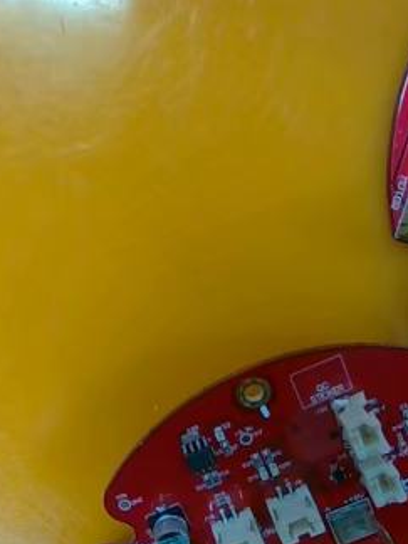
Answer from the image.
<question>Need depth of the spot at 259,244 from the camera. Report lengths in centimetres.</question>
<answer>about 12.3 centimetres</answer>
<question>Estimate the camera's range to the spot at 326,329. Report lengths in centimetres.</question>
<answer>about 12.6 centimetres</answer>
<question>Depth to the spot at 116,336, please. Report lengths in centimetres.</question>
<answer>about 12.3 centimetres</answer>
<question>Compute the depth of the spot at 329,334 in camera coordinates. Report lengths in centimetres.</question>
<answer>about 12.6 centimetres</answer>
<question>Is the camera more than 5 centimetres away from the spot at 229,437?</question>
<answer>yes</answer>
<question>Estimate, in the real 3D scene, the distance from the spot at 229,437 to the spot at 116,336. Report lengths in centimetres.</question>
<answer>about 2.8 centimetres</answer>
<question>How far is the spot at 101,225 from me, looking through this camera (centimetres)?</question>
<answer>about 12.0 centimetres</answer>
